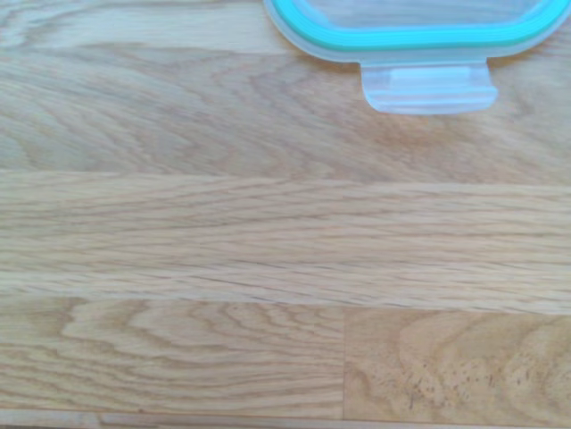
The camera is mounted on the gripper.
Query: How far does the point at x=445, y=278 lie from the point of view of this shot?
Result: about 21.5 cm
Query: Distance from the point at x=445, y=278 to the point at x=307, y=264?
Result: about 5.6 cm
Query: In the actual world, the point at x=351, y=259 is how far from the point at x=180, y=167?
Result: about 7.9 cm
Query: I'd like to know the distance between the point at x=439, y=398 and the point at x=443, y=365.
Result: about 1.3 cm
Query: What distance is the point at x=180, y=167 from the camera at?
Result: about 21.9 cm
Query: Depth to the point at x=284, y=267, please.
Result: about 21.6 cm
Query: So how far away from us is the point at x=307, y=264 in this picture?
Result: about 21.6 cm
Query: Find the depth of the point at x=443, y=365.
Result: about 21.3 cm
